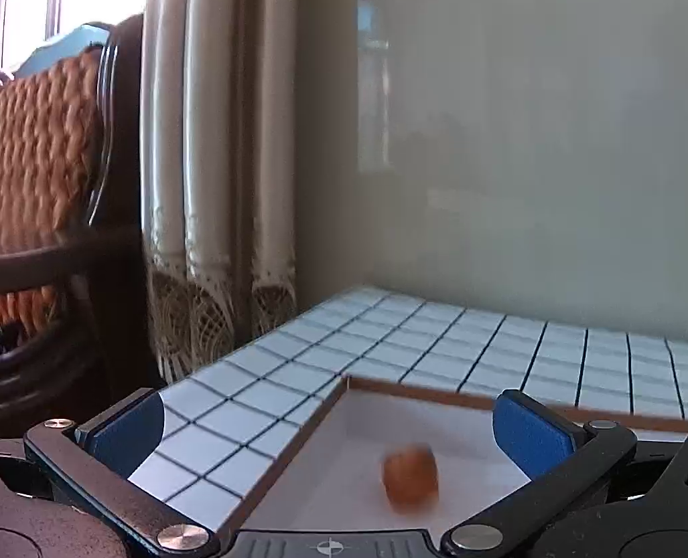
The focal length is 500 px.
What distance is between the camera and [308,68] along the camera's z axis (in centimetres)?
63.1

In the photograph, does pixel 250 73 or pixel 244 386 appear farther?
pixel 250 73

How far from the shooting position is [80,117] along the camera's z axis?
2.159 feet

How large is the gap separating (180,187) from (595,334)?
1.662ft

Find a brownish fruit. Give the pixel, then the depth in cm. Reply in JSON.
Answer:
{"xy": [410, 478], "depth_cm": 24.7}

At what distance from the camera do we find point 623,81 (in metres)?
0.453

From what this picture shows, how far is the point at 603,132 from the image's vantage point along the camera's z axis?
477 mm

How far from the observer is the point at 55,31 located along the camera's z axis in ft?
3.554

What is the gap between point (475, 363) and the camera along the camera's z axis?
0.428 metres

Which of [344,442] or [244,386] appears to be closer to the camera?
[344,442]

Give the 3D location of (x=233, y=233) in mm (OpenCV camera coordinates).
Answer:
(-137, -57, 612)

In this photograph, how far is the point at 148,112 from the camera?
581 millimetres

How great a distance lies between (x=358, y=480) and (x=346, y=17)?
0.557m

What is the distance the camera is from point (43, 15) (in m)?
1.078

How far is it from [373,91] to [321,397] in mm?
400

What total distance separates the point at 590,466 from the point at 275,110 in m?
0.569

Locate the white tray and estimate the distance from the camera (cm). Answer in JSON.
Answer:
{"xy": [331, 413], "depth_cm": 28.0}

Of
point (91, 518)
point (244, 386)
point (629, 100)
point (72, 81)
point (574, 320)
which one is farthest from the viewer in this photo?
point (72, 81)

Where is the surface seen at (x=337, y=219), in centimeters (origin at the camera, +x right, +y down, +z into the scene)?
(-0.8, -7.9, 65.8)
